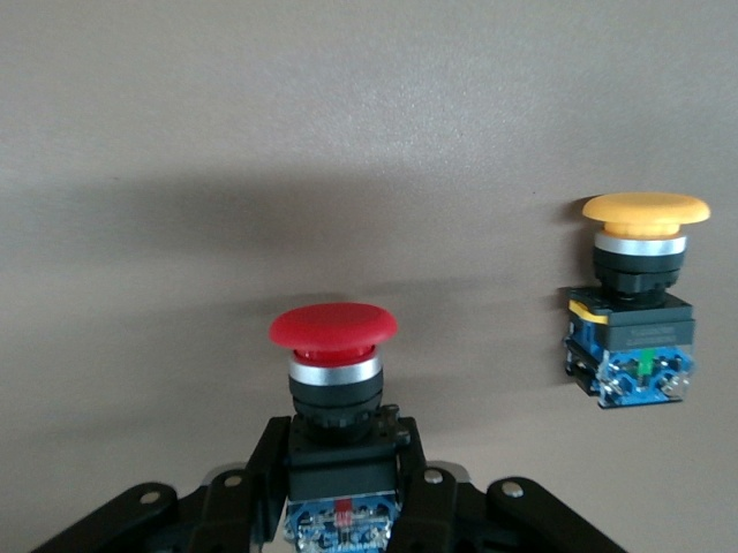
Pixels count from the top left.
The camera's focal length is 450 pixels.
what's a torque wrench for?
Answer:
It tightens a bolt or nut to a set torque.
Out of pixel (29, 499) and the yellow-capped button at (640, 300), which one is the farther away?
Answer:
pixel (29, 499)
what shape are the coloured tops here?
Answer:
They're rounded and mushroom-shaped.
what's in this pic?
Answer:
A black gripper with a red-capped push button between its fingers, and a yellow-capped one to the right on a plain grey surface.
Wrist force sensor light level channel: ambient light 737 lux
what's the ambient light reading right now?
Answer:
It's reading 737 lux.
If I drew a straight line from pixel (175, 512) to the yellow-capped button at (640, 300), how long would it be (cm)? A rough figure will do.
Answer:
approx. 16 cm
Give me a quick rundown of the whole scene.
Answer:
Two push buttons are in view against a plain grey surface. The red-capped one is between the black gripper fingers at the bottom, and the yellow-capped one is off to the right. Both have a silver ring, a black body and a blue see-through section at the base.
